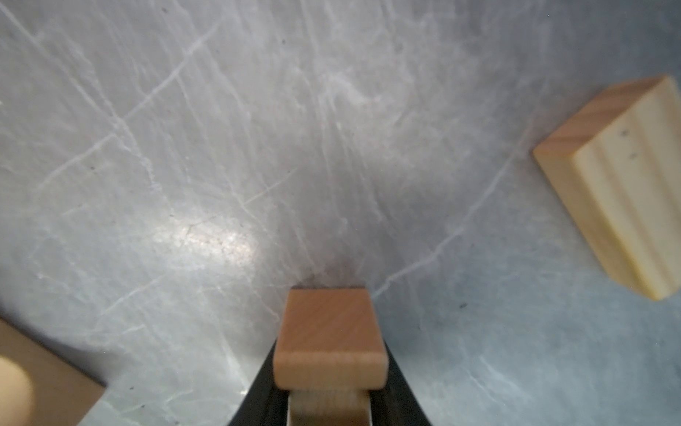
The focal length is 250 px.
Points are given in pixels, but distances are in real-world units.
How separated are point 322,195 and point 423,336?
0.219 ft

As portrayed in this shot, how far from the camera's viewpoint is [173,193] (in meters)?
0.078

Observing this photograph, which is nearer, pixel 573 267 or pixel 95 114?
pixel 95 114

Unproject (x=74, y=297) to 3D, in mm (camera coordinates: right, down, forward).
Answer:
(-96, 29, 86)

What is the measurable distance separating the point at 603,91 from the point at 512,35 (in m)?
0.034

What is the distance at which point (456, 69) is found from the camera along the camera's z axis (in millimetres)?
74

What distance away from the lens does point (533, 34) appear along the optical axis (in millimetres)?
73

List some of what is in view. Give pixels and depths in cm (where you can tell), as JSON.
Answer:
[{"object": "small wood block", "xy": [331, 325], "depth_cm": 7.4}, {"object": "grooved slab", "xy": [626, 184]}]

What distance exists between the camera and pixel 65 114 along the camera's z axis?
0.228 ft

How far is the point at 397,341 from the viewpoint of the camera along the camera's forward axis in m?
0.100

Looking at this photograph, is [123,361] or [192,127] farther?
[123,361]

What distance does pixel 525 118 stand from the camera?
3.12 inches

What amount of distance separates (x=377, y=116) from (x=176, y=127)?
6.1 cm

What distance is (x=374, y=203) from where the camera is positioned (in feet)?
0.274

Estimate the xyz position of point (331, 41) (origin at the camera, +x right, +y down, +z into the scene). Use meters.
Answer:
(-0.003, -0.046, 0.069)

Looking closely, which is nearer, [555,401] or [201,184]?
[201,184]

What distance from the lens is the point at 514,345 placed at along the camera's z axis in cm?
10.4

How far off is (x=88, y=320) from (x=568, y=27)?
0.600 ft
